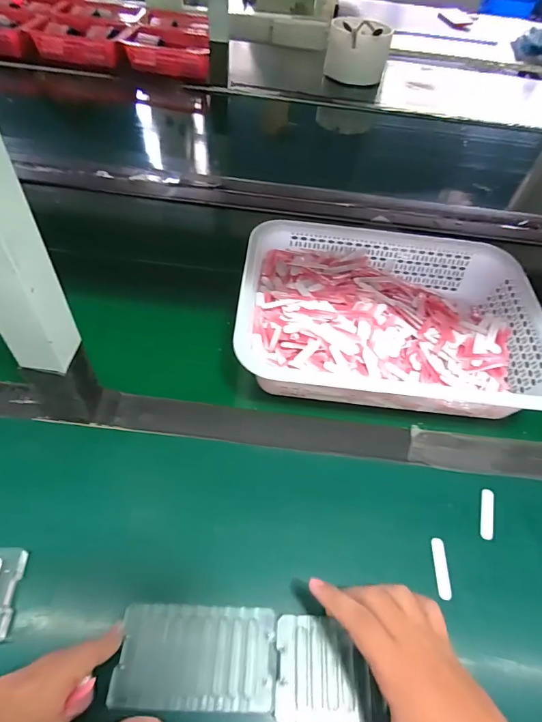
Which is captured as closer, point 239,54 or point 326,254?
point 326,254

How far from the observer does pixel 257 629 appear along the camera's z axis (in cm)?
34.2

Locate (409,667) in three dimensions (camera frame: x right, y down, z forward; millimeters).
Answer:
(95, 209, 285)

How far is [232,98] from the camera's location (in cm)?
106.7

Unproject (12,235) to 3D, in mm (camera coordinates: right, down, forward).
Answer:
(-170, -83, 276)

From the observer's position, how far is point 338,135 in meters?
1.233

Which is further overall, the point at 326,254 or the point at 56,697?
the point at 326,254

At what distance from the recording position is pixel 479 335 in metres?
0.549

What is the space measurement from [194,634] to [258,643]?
5.2 cm

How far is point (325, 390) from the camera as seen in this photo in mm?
467

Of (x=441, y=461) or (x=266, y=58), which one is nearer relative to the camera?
(x=441, y=461)

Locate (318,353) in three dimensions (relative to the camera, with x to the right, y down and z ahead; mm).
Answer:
(52, -8, 456)

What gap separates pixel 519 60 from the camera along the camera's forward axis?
1449 millimetres

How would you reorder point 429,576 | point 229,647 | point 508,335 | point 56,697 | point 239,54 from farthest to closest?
1. point 239,54
2. point 508,335
3. point 429,576
4. point 229,647
5. point 56,697

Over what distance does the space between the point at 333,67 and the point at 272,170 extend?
309mm

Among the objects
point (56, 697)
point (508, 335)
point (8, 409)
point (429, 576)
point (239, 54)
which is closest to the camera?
point (56, 697)

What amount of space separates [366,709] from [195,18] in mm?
1531

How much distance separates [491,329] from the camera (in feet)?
1.802

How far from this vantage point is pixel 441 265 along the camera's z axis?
59.7cm

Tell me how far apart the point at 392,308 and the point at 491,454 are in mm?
205

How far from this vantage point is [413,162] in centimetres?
133.5

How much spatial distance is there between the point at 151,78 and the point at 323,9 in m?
1.092
